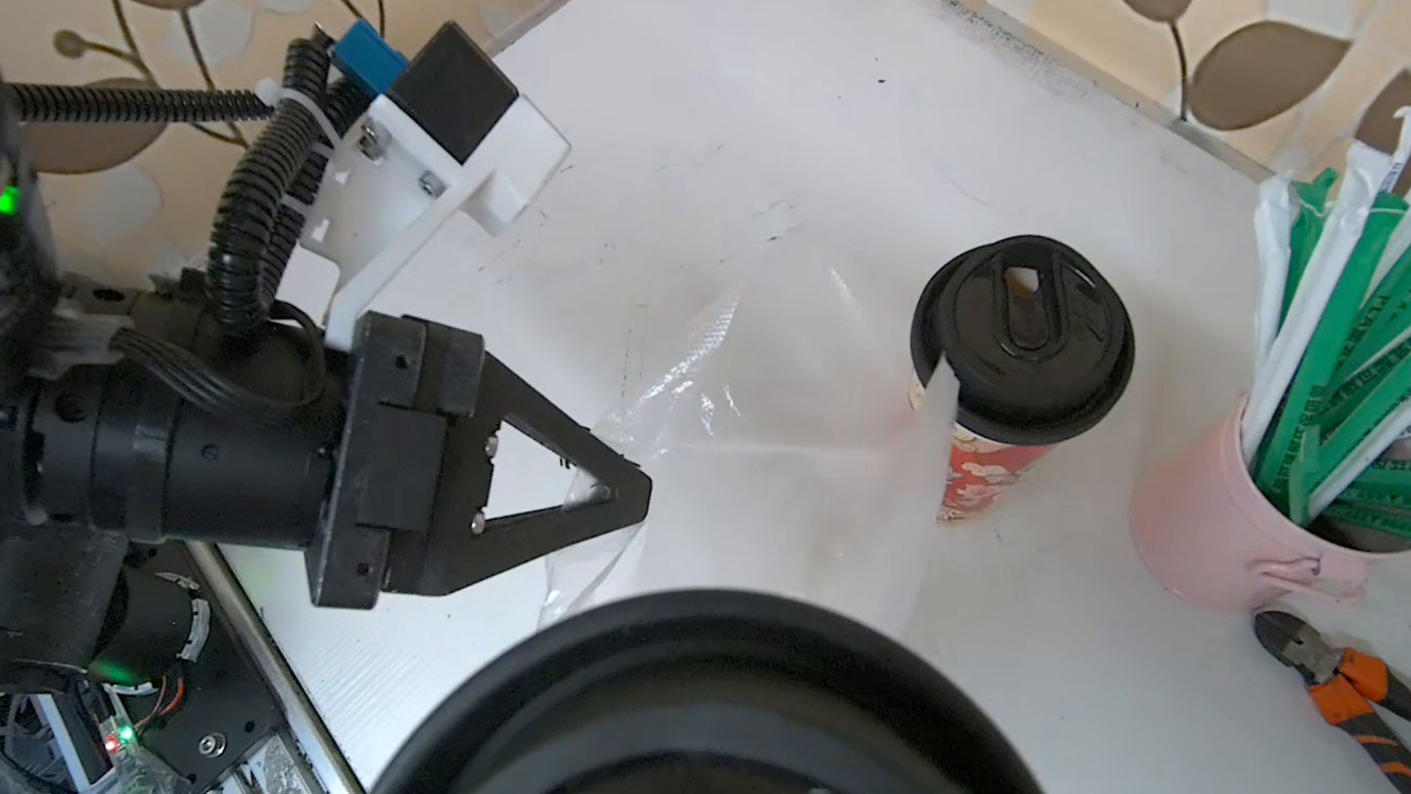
Q: In a 1x2 grid whose cells are indexed by increasing x, which cell contains the lid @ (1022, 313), column 0 or column 1?
A: column 1
Q: Turning the photo upside down by spinning it 180 degrees, on which side would the lid appear, right or left?
A: left
